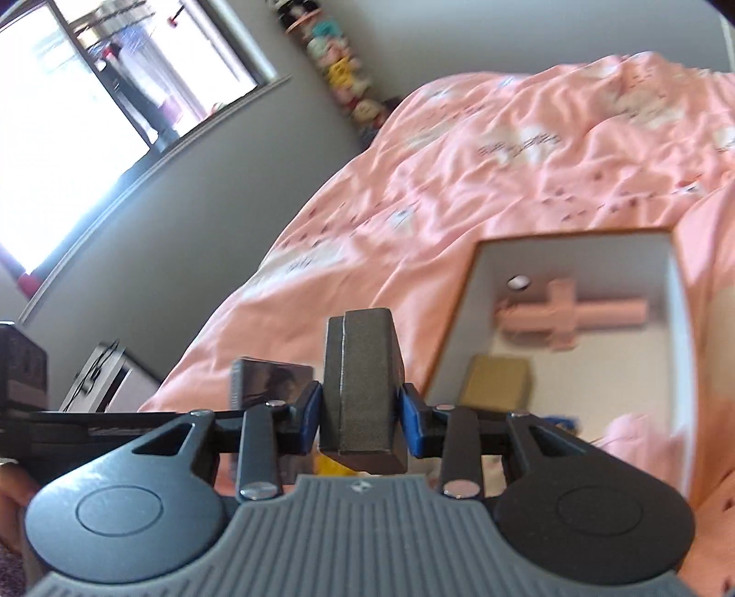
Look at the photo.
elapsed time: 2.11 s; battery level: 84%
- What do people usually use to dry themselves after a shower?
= A towel
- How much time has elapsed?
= The elapsed time is 2.11 s.
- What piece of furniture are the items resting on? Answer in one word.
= Bed
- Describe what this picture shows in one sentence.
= A gripper holds a dark grey box-shaped object above pink patterned bedding, with an open white box containing several items beside it and a window on the left.
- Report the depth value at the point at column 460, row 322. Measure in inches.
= 11.9
